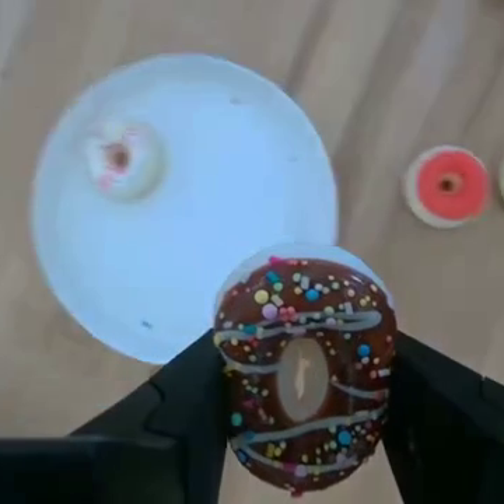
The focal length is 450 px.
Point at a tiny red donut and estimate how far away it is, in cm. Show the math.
Position in the image: (447, 184)
Edges: (406, 186), (487, 186)
Apparent size = 487 - 406 = 81 px
Actual size ≈ 4.9 cm
Distance = focal length * actual size / apparent size = 450 * 4.9 / 81 = 27.2 cm
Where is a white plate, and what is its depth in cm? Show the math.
Position in the image: (139, 258)
Edges: (48, 282), (296, 104)
Apparent size = sqrt((296 - 48)^2 + (282 - 104)^2) = 305 px
Actual size ≈ 20.3 cm
Distance = focal length * actual size / apparent size = 450 * 20.3 / 305 = 30.0 cm
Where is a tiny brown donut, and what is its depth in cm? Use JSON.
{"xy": [307, 307], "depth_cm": 8.6}
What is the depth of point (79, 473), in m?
0.035
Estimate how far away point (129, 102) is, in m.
0.301
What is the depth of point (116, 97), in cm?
30.0
